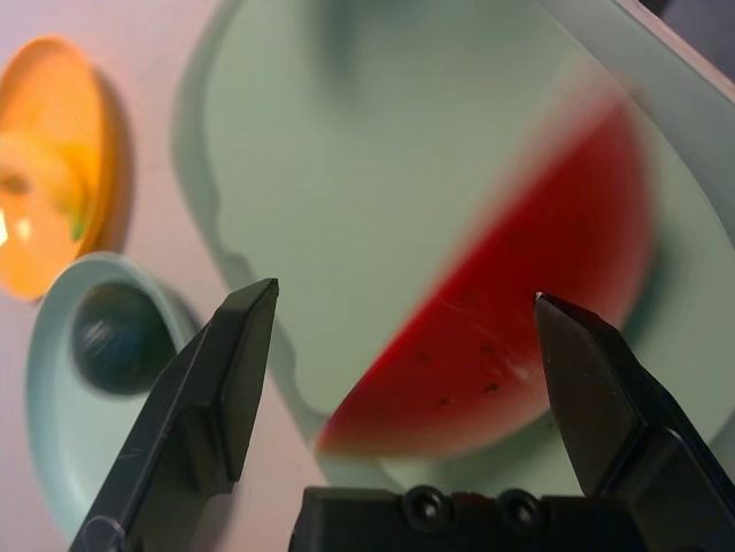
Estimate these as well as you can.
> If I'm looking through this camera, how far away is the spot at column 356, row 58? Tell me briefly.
Roughly 228 millimeters.
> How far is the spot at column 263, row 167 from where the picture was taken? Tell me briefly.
I'd say 261 millimeters.
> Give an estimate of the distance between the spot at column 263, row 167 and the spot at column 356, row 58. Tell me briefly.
Around 79 millimeters.
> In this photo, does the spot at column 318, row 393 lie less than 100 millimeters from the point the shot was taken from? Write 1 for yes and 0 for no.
0
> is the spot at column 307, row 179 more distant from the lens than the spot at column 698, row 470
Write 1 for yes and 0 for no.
1
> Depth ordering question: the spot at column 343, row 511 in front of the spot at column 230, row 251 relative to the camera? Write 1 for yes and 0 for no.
1
